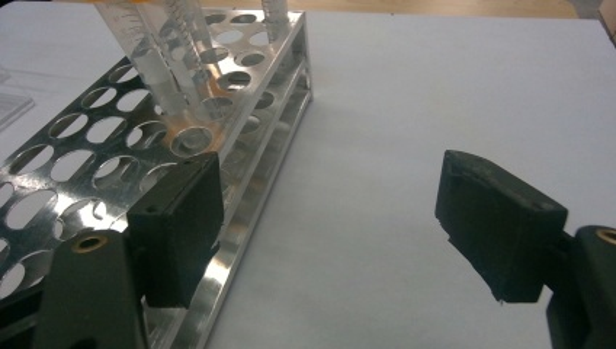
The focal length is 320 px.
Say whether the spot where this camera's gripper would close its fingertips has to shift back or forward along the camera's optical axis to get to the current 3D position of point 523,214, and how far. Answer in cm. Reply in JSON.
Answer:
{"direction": "back", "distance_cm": 4.3}

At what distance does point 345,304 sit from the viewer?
15.9 cm

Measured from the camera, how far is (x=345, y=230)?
0.613 ft

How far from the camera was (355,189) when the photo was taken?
20.5 cm

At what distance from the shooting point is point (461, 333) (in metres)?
0.146

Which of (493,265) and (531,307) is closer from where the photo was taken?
(493,265)

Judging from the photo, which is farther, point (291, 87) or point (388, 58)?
point (388, 58)

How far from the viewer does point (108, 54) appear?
14.31 inches

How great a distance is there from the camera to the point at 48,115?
296 mm

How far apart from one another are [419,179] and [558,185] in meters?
0.082

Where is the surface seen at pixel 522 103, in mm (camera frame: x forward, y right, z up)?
(242, 166, 54)

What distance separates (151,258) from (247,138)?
121 millimetres

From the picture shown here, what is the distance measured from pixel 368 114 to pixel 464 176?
17.2cm

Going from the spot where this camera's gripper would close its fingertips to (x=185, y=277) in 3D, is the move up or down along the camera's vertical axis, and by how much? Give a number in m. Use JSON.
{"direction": "down", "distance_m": 0.017}

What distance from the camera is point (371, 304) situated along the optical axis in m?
0.158

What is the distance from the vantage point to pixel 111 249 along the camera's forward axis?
64 millimetres

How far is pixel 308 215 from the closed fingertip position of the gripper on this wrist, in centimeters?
8.6

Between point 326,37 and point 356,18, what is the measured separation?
0.171ft

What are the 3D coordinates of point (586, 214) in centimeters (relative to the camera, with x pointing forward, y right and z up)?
(17.7, 15.7, -2.3)

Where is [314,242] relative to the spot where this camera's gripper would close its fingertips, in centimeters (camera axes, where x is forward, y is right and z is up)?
(7.1, -0.5, -3.3)

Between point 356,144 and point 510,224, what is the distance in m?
0.163

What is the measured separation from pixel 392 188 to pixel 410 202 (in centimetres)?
1.5

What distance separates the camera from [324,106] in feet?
0.863

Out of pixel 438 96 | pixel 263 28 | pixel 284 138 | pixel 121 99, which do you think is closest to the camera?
pixel 121 99

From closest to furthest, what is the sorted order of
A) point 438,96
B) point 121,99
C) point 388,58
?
point 121,99, point 438,96, point 388,58

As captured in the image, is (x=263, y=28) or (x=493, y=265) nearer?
(x=493, y=265)

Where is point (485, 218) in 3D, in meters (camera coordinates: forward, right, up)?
(0.080, 0.046, -0.011)
